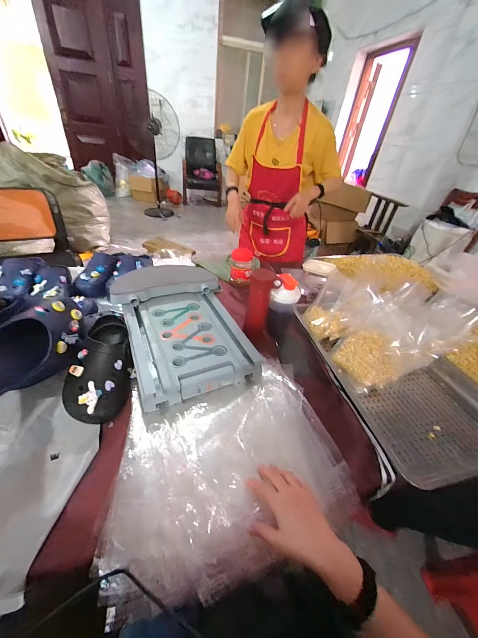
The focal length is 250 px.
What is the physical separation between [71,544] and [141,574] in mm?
131

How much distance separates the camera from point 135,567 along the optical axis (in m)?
0.37

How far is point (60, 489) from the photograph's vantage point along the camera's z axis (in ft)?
1.46

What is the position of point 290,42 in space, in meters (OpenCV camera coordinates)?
(0.182, -0.985, 0.907)

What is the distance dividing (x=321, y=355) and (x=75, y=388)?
63.3cm

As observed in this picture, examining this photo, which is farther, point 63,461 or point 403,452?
point 403,452

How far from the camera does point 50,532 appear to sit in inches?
15.94

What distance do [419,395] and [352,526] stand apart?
74.1 cm

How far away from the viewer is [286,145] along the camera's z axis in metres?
1.09

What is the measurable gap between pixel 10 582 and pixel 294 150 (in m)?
1.44

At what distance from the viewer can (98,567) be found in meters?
0.38

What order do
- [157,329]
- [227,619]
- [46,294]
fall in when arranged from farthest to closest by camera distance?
[46,294] > [157,329] > [227,619]

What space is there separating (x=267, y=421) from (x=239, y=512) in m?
0.18

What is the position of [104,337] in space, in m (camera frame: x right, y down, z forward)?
(-0.339, 0.048, 0.639)

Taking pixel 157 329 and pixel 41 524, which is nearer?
pixel 41 524

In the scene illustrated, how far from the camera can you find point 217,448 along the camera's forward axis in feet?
1.65

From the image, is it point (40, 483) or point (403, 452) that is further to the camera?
point (403, 452)

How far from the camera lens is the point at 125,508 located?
0.42 m

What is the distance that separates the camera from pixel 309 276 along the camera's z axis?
1039mm

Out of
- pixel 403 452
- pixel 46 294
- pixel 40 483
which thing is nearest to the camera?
pixel 40 483

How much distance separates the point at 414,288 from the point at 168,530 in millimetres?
991

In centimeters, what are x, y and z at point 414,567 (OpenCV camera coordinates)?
(67.0, 94.9, 97.0)

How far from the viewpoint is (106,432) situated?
0.54 meters
